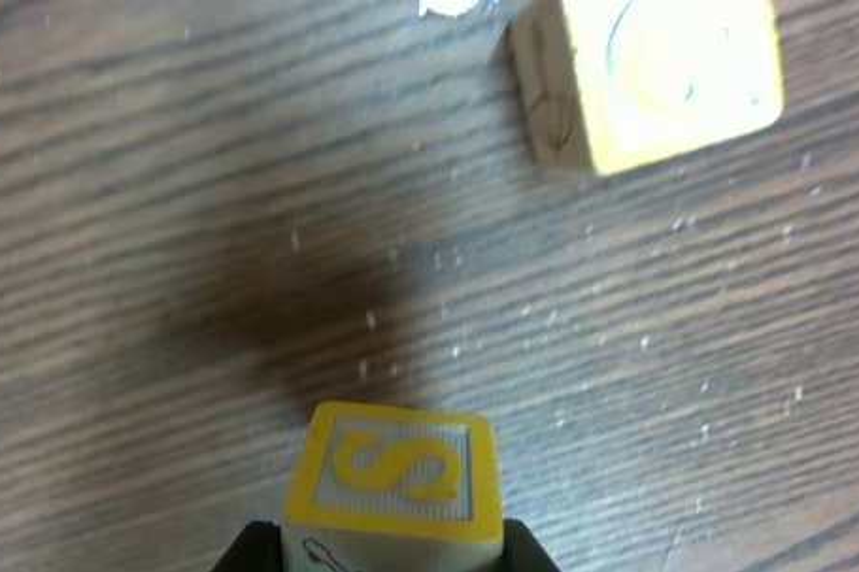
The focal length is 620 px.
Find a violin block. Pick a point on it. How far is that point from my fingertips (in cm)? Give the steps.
Where the fingertips would meet: at (363, 558), depth ≈ 9.5 cm
Violin block: at (393, 529), depth ≈ 8.2 cm
Ahead = object depth − fingertip depth = 8.2 − 9.5 = -1.3 cm
Right of the fingertips ≈ 0.4 cm
Down from the fingertips ≈ -0.9 cm
Distance = √(ahead² + right² + down²) = √((-1.3)² + 0.4² + (-0.9)²) = 1.6 cm
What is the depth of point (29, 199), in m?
0.122
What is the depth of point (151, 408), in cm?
13.4
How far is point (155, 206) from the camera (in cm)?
12.3
